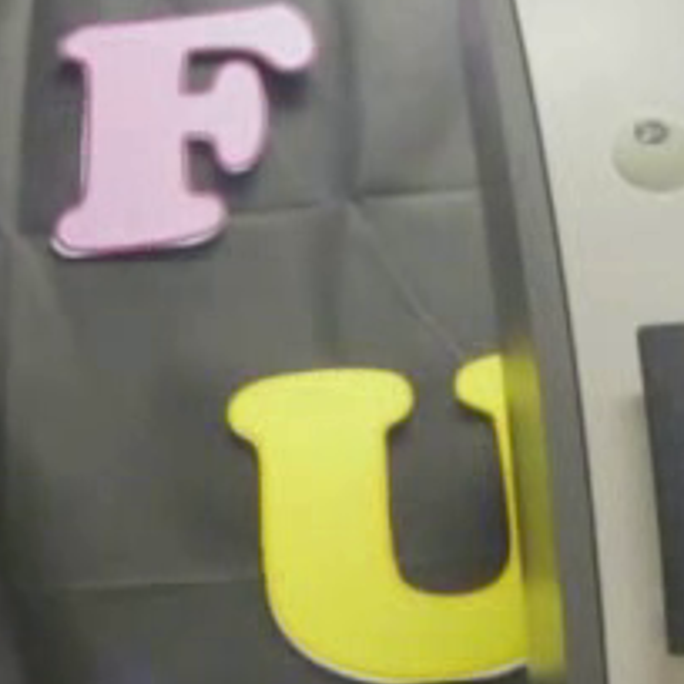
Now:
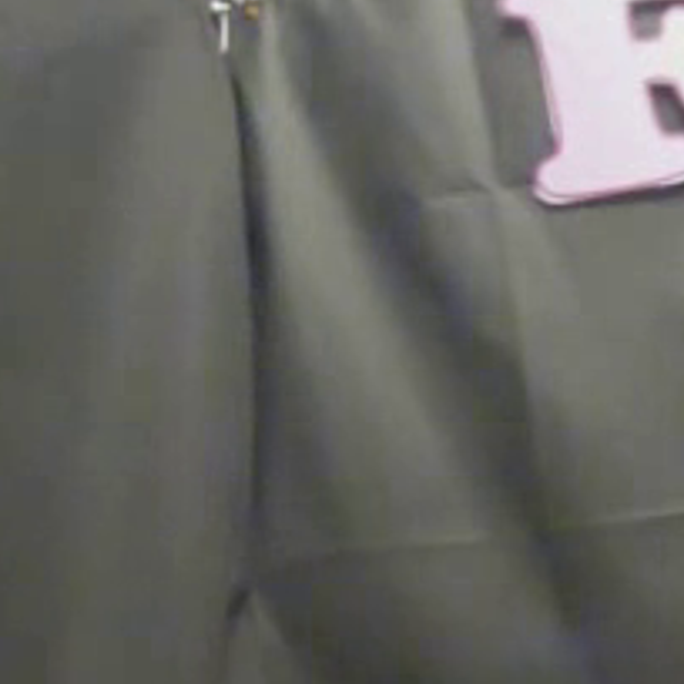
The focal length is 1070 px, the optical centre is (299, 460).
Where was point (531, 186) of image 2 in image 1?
[48, 236]
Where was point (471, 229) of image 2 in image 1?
out of view
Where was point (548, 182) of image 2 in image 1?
[65, 234]
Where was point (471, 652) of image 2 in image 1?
out of view
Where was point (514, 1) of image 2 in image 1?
[75, 44]
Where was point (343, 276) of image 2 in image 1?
out of view
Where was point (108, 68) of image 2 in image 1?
out of view
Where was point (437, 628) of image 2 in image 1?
out of view
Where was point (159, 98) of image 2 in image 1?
out of view
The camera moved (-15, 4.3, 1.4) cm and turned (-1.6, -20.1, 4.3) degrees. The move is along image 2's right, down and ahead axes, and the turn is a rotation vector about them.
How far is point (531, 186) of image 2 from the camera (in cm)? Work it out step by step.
Match in image 1: (48, 236)
Lens distortion: too large to triangulate
Depth ≈ 112.0 cm
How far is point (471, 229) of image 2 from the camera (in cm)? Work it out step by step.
Match in image 1: out of view, so can't triangulate
Depth ≈ 113.9 cm
